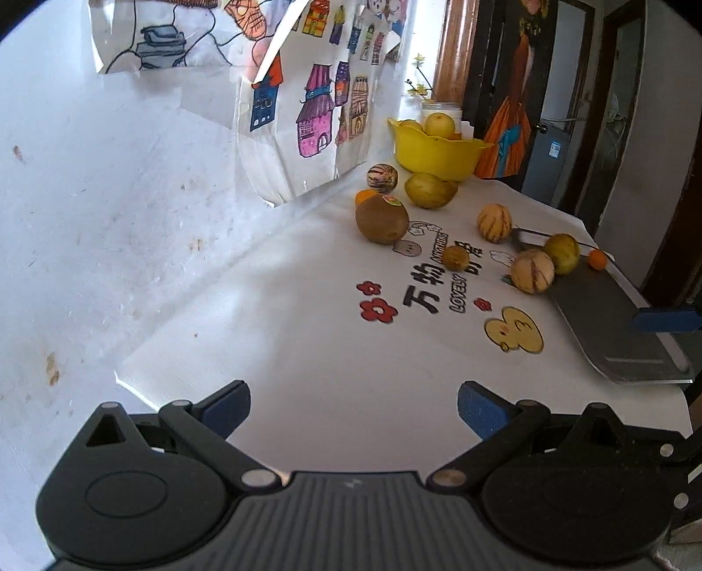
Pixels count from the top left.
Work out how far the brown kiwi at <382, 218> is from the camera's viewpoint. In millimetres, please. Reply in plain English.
From where the picture was taken, the brown kiwi at <382, 218> is about 330 millimeters away.
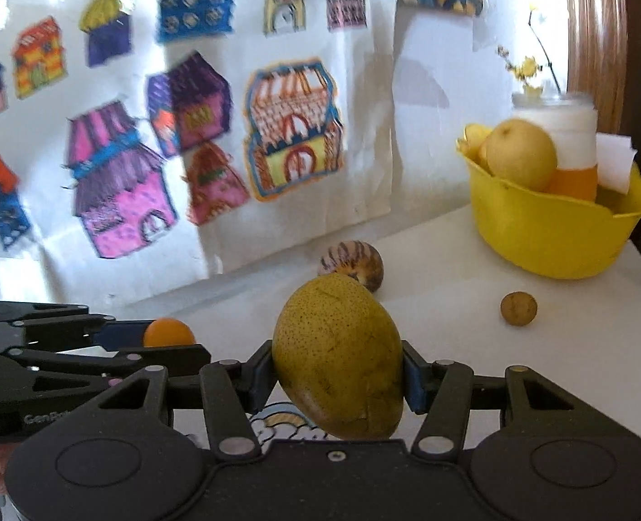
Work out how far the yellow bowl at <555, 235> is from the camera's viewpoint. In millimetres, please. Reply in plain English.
From where the picture was taken, the yellow bowl at <555, 235> is about 214 millimeters away.
